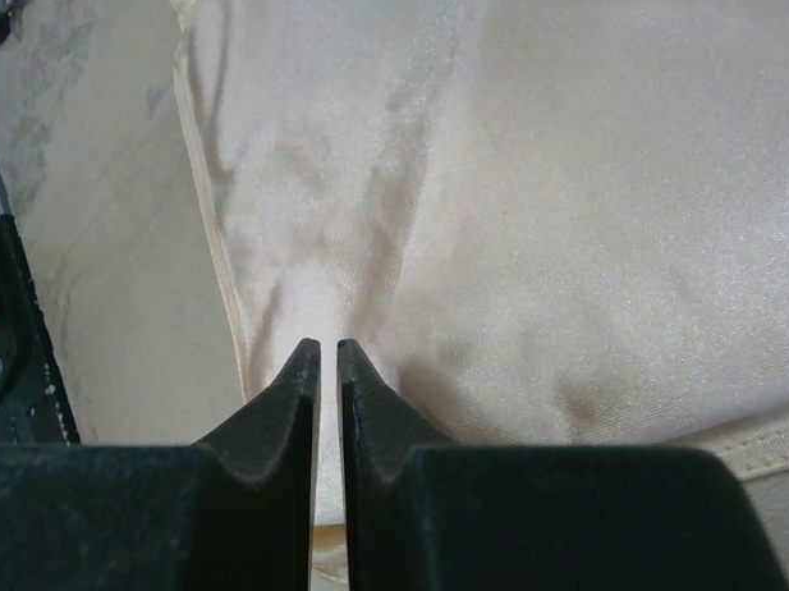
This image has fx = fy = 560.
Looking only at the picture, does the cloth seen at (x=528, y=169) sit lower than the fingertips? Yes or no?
No.

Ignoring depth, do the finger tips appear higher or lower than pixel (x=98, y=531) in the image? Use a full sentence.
The finger tips are higher in the image.

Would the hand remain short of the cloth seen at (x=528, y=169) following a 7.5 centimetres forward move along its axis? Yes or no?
No

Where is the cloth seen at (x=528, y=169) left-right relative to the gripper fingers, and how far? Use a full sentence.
Lining my fingers up with the cloth seen at (x=528, y=169) takes a sideways move of 5.3 centimetres to the right.

